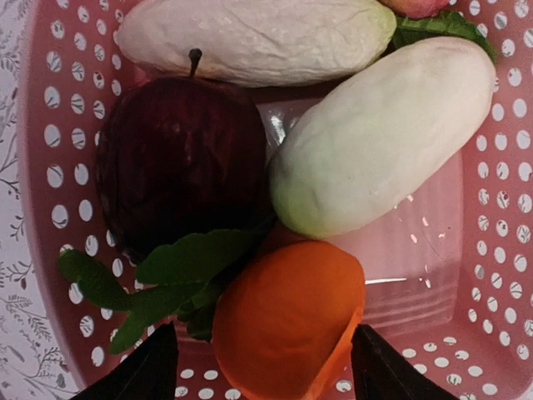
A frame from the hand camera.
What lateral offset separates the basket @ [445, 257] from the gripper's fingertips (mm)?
Right by 113 mm
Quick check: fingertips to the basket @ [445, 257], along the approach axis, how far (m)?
~0.058 m
